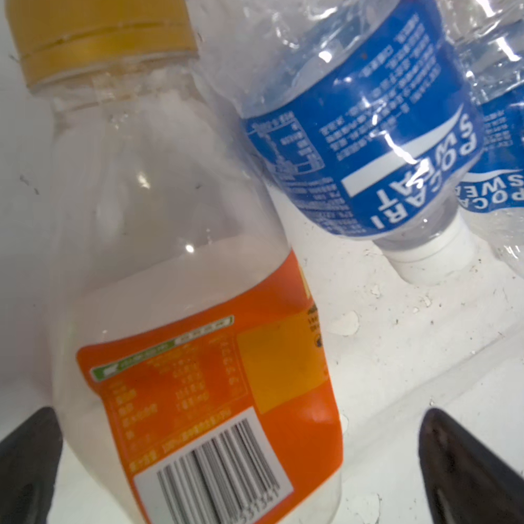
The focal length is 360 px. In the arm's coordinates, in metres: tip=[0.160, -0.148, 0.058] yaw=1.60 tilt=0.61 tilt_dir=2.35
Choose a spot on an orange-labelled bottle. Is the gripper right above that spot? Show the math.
Orange-labelled bottle: at (184, 300)
Spot straight below the gripper: (214, 401)
Offset right in the picture ≈ -0.013 m
Offset up in the picture ≈ 0.033 m
Picture right, in the arm's axes = (cos(yaw), sin(yaw)) = (cos(1.60), sin(1.60)) = (-0.029, 1.000)
Picture up, in the arm's axes = (-sin(yaw), cos(yaw)) = (-1.000, -0.029)
Move = offset right × picture right + offset up × picture up = -0.013 × (-0.029, 1.000) + 0.033 × (-1.000, -0.029) = (-0.033, -0.014) m
Goal = tip + move = (0.160, -0.148) + (-0.033, -0.014) = (0.127, -0.162) m
Distance to move = √((-0.033)² + (-0.014)²) = 0.036 m
Lined up (within 0.02 m)? 0.036 ≥ 0.02, so no
